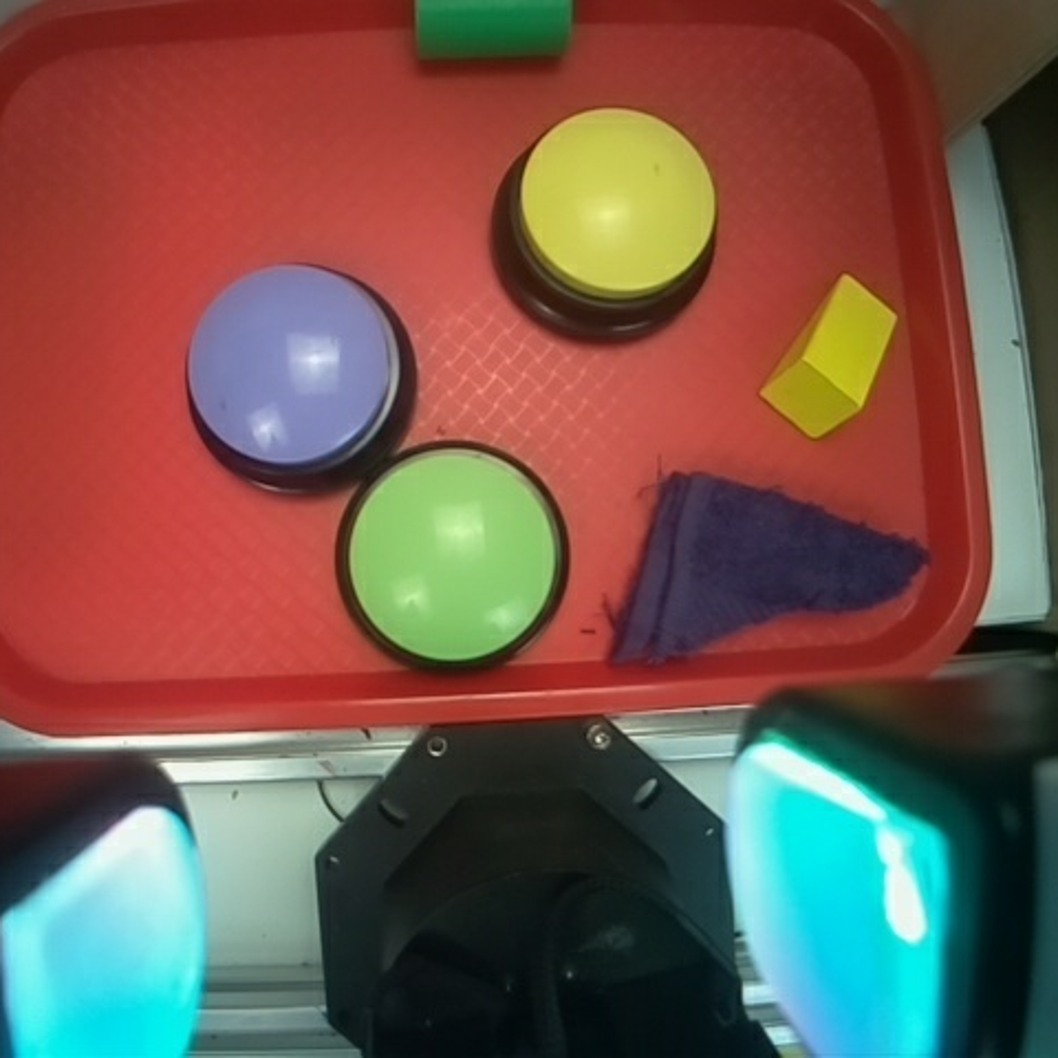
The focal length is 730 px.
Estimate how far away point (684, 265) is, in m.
0.252
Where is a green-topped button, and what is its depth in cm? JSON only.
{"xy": [452, 554], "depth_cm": 24.6}
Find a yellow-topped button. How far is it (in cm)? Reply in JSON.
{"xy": [611, 217], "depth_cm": 25.1}
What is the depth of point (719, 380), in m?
0.288
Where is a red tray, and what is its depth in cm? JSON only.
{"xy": [69, 574], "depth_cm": 27.7}
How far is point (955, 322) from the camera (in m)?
0.282
